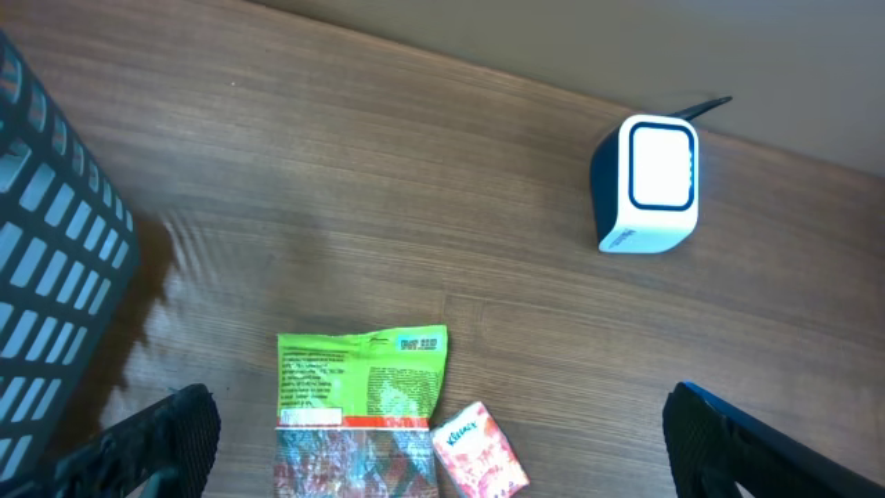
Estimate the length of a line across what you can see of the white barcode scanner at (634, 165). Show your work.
Real span ~ 10.2 cm
Endpoints: (595, 154), (697, 183)
Apparent span = sqrt((697 - 595)**2 + (183 - 154)**2) = 106 px
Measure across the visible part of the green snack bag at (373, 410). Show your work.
Real span ~ 12.0 cm
Endpoints: (278, 410), (432, 410)
Apparent span = 432 - 278 = 154 px
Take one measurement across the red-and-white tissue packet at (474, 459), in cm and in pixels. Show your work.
Real span ~ 5.2 cm
Endpoints: (450, 474), (507, 440)
Apparent span = sqrt((507 - 450)**2 + (474 - 440)**2) = 66 px
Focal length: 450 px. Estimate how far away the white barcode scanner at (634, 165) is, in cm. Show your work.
Depth = focal length * real span / apparent span = 450 * 10.2 / 106 = 43.3 cm
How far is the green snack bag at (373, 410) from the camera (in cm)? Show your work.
Depth = focal length * real span / apparent span = 450 * 12.0 / 154 = 35.1 cm
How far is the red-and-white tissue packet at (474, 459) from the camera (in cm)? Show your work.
Depth = focal length * real span / apparent span = 450 * 5.2 / 66 = 35.5 cm
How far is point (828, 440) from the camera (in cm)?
45.1
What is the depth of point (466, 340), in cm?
41.7
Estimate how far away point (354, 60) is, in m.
0.500
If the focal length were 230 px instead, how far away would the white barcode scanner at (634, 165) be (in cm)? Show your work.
Depth = focal length * real span / apparent span = 230 * 10.2 / 106 = 22.1 cm
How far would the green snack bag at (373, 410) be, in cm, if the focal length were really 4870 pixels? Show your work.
Depth = focal length * real span / apparent span = 4870 * 12.0 / 154 = 379.5 cm
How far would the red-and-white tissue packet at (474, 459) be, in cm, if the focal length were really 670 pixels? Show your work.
Depth = focal length * real span / apparent span = 670 * 5.2 / 66 = 52.8 cm
